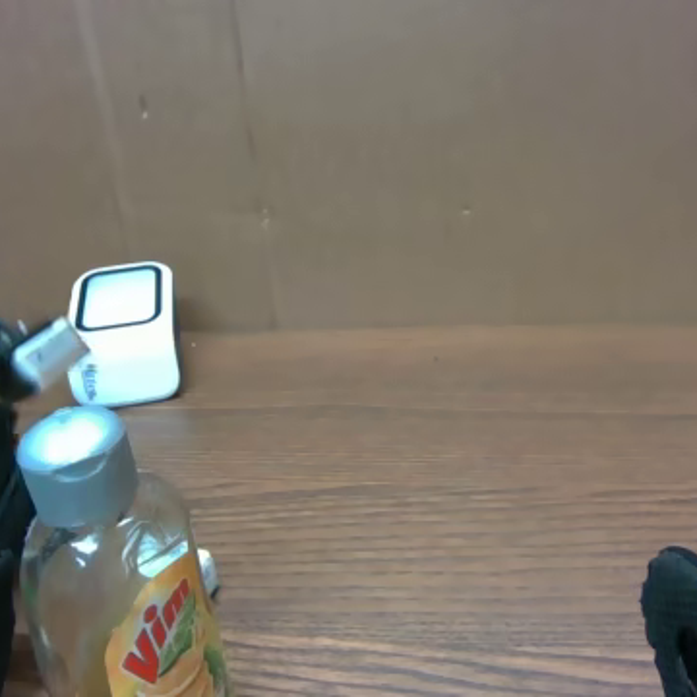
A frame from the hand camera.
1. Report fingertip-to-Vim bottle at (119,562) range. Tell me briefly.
0.121 m.
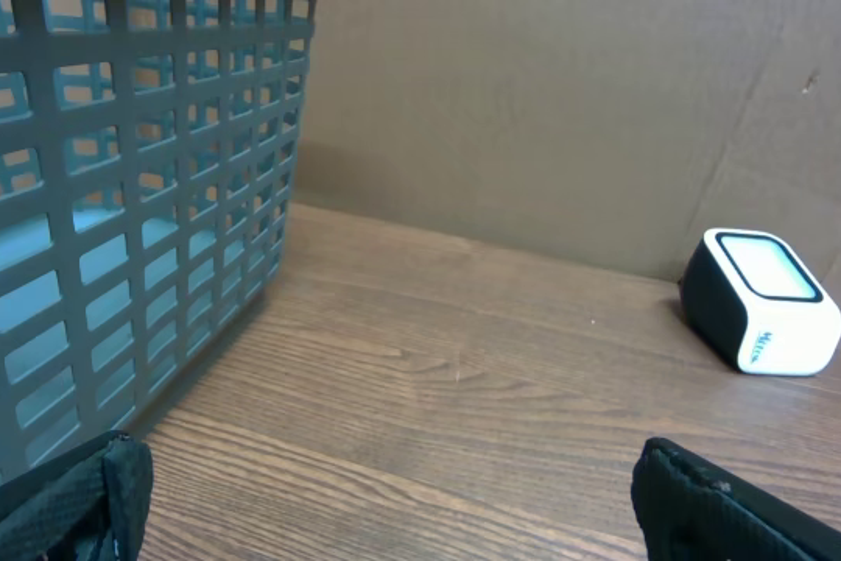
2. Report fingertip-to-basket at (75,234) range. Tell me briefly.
0.157 m.
